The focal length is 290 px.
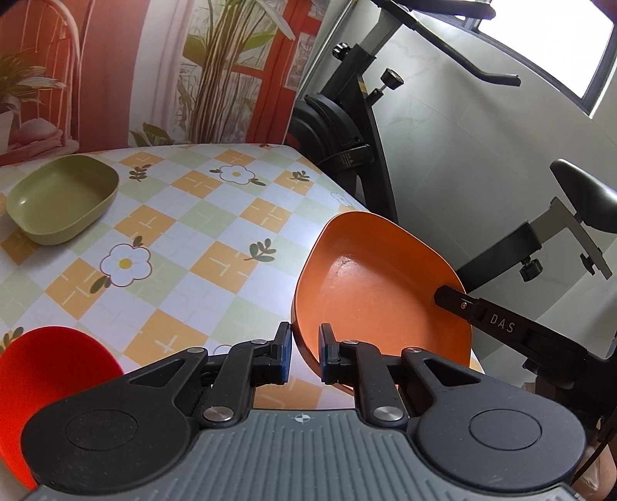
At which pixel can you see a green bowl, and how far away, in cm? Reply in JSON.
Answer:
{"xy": [62, 198], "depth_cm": 26.4}

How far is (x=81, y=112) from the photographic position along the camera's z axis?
1.221 feet

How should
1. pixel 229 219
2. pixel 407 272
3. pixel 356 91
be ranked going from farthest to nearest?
pixel 356 91, pixel 229 219, pixel 407 272

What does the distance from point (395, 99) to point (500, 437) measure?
1.005 meters

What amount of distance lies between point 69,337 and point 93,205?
0.684 feet

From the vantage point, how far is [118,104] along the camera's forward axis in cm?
41.3

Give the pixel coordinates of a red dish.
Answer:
(46, 370)

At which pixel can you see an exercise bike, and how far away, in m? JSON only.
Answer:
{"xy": [358, 146], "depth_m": 0.661}

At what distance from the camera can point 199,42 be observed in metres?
0.412

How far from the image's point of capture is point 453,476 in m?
0.037

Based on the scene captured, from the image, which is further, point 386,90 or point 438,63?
point 386,90

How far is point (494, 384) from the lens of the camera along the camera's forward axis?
62mm

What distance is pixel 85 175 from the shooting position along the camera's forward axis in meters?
0.290

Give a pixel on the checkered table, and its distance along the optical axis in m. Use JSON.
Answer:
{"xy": [185, 246], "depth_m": 0.295}

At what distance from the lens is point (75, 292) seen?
20.8 cm

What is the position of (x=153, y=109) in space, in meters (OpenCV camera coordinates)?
(-0.302, -0.306, 0.468)

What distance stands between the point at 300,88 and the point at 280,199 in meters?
0.722

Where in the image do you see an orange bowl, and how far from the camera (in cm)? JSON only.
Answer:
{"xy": [381, 285], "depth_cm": 21.3}

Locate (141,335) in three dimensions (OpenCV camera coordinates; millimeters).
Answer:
(-138, 64, 214)

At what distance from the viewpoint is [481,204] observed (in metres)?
0.742

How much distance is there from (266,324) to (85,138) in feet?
1.720

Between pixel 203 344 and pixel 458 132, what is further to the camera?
pixel 458 132
